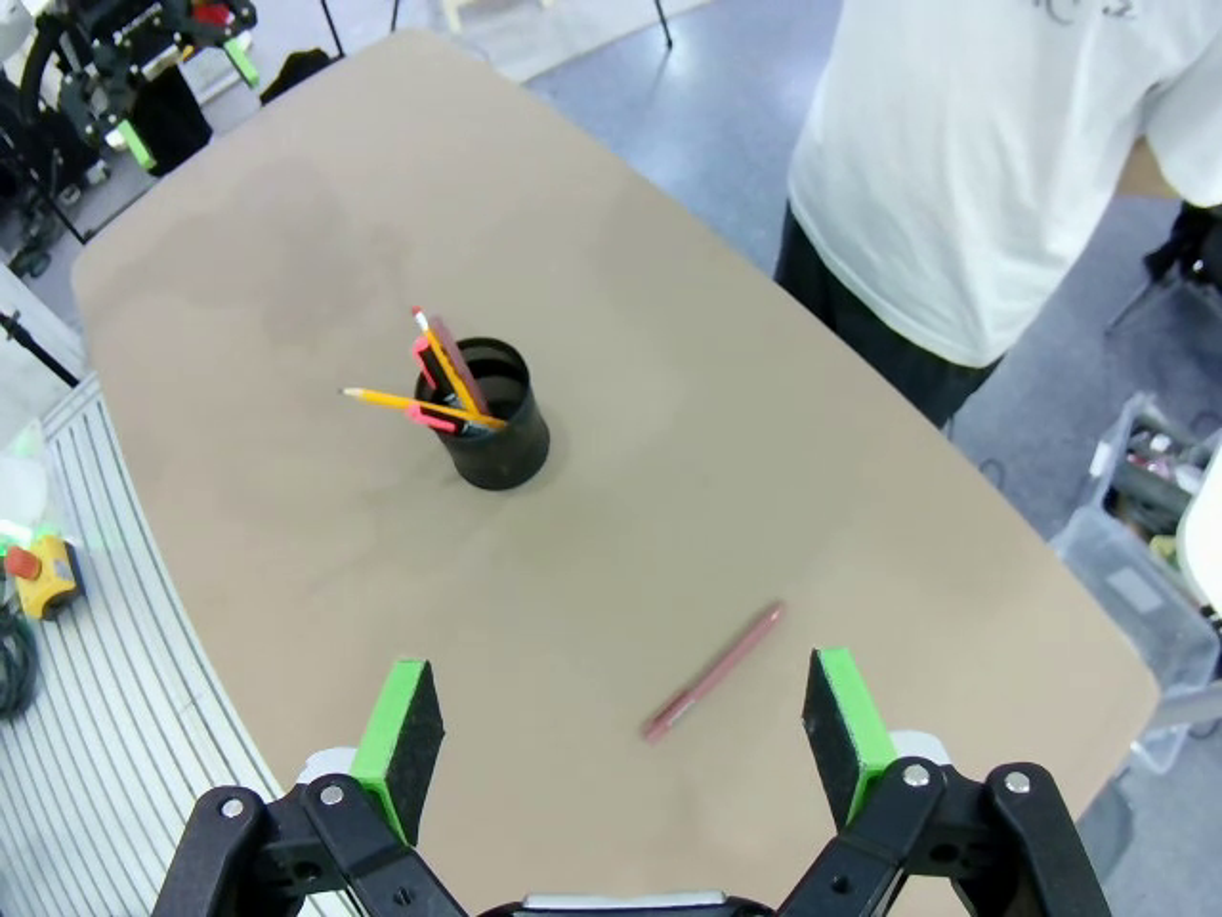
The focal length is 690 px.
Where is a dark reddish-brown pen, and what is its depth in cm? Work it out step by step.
Position in the image: (663, 721)
Edges: (646, 737), (782, 606)
Apparent span = sqrt((782 - 646)**2 + (737 - 606)**2) = 189 px
Physical span ~ 13.7 cm
Distance from the camera = focal length * physical span / apparent span = 690 * 13.7 / 189 = 50.0 cm
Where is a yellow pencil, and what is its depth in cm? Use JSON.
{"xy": [493, 421], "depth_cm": 51.5}
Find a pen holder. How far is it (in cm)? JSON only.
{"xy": [493, 459], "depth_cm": 49.8}
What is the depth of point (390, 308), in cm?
62.6
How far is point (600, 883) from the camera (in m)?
0.43
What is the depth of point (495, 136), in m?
0.71
